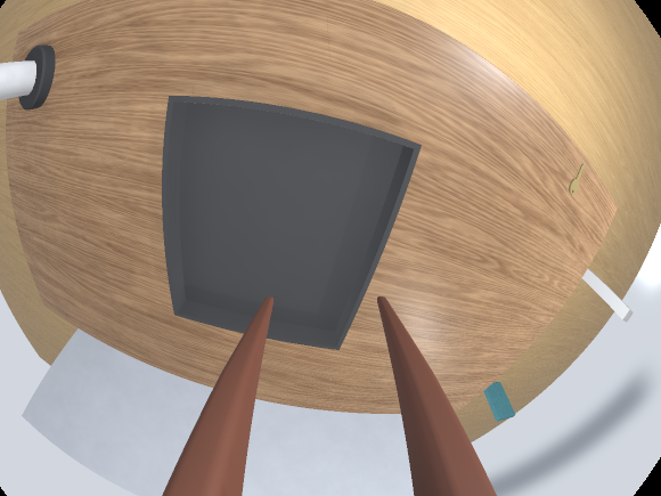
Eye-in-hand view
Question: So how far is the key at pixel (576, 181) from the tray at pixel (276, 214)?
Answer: 372 mm

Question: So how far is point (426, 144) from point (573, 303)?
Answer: 2624 mm

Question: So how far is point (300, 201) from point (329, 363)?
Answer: 238 mm

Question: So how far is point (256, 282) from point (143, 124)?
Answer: 200 mm

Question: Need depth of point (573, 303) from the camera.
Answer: 1492 mm

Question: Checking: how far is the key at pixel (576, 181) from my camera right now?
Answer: 202 mm

